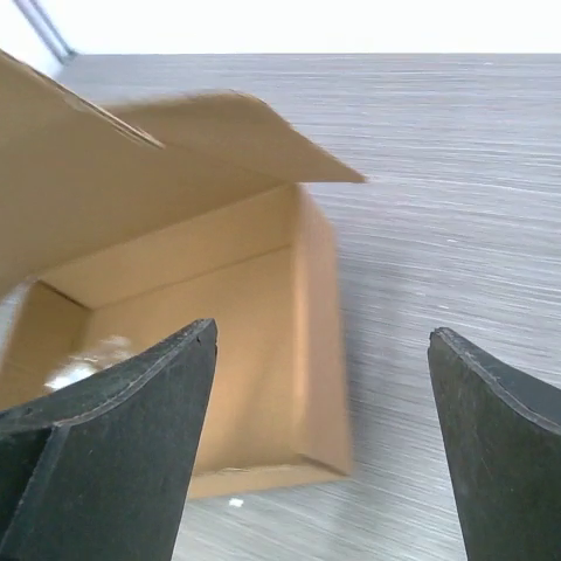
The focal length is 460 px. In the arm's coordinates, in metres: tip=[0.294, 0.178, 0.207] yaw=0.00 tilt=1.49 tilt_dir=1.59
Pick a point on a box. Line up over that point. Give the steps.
Box: pixel (149, 219)
Going straight down, the gripper lands at: (395, 467)
Gap right in the picture: about -0.133 m
Gap up in the picture: about 0.131 m
Picture right, in the arm's axes = (cos(yaw), sin(yaw)) = (cos(0.00), sin(0.00)) = (1.000, 0.000)
Picture up, in the arm's axes = (-sin(yaw), cos(yaw)) = (0.000, 1.000)
Move = gap right * picture right + gap up * picture up = -0.133 * (1.000, 0.000) + 0.131 * (0.000, 1.000) = (-0.133, 0.131) m
Goal = tip + move = (0.294, 0.178) + (-0.133, 0.131) = (0.161, 0.309) m
Distance to move = sqrt((-0.133)^2 + 0.131^2) = 0.187 m
Lined up before the move (within 0.02 m)? 0.187 >= 0.02, so no
